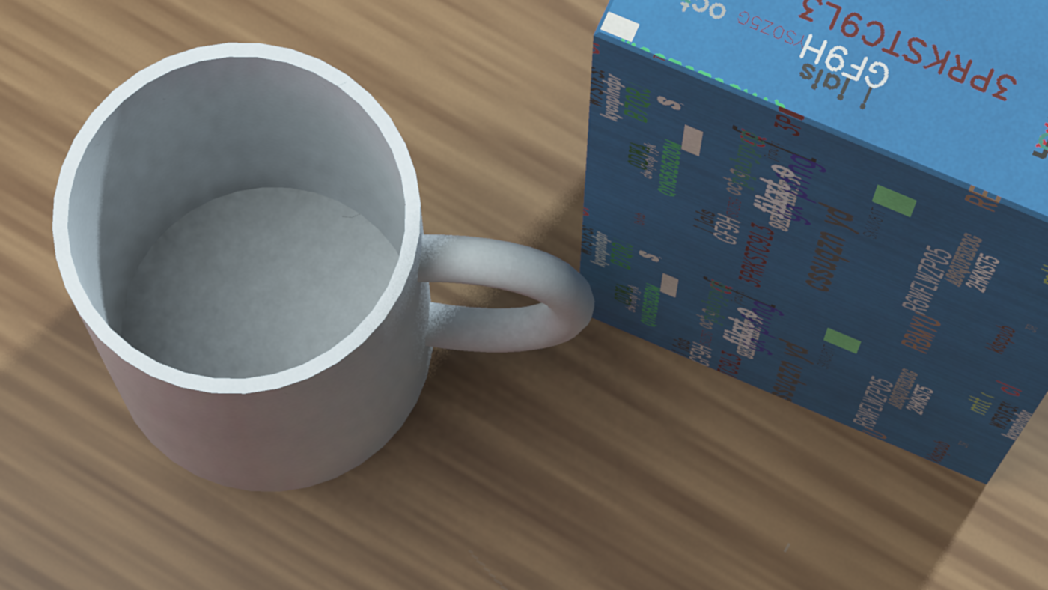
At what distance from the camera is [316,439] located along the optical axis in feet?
2.208

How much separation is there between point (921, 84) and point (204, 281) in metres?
0.229

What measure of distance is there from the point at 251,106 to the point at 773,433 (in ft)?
0.472

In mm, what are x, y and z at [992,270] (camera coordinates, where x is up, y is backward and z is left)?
(4, -575, -87)

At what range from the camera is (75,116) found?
0.737 m

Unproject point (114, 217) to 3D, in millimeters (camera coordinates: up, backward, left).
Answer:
(17, -683, 90)

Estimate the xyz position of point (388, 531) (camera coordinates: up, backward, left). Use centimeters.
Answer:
(-5.4, -70.9, 3.1)

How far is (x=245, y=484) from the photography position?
0.705m

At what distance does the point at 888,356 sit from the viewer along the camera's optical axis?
652 mm

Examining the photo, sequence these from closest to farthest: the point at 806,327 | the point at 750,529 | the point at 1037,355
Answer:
1. the point at 1037,355
2. the point at 806,327
3. the point at 750,529

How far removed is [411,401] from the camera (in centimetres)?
71.0

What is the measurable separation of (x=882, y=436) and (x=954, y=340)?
0.299ft

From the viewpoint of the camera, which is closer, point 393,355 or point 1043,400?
point 393,355

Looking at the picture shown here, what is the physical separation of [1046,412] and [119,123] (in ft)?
0.738

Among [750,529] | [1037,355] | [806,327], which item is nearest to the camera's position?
[1037,355]

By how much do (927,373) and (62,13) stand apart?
232 mm

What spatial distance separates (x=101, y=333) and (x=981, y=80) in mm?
190

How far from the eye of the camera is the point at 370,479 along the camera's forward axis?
0.712 meters

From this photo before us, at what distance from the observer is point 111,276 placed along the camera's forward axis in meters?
0.698

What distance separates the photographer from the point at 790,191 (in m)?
0.582

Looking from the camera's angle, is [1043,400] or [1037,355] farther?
[1043,400]

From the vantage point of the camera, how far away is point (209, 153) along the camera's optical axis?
0.697m
